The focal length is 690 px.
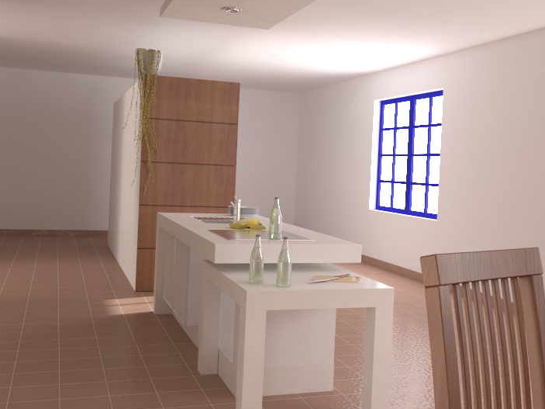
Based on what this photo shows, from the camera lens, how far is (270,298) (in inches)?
124

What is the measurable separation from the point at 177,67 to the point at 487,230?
4936 millimetres

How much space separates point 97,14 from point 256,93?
548cm

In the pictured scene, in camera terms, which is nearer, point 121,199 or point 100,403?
point 100,403

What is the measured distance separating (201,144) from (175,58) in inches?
96.5

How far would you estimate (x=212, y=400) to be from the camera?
357cm

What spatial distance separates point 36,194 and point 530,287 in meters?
10.1

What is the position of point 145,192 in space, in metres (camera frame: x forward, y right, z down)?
(6.41, -1.17, -0.12)

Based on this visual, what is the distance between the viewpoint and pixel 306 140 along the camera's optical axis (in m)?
11.4

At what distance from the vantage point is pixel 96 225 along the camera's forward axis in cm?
1091

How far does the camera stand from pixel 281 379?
3.69 metres

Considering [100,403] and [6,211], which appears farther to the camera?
[6,211]

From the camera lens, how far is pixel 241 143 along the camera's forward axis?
11.5 meters

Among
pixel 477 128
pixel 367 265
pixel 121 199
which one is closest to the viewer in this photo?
pixel 477 128

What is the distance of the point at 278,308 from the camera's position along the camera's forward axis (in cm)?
315

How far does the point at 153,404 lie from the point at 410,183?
5.29 meters

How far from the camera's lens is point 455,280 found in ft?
4.04

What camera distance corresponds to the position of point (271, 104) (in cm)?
1160

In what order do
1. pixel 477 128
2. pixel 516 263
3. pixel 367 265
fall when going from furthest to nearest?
pixel 367 265
pixel 477 128
pixel 516 263

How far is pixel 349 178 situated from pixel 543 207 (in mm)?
4128

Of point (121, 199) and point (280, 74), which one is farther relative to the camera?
point (280, 74)

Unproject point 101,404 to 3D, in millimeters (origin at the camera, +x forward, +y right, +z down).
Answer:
(3466, -834, 979)

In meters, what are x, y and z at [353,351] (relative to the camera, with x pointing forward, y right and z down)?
(4.60, 0.54, 0.98)
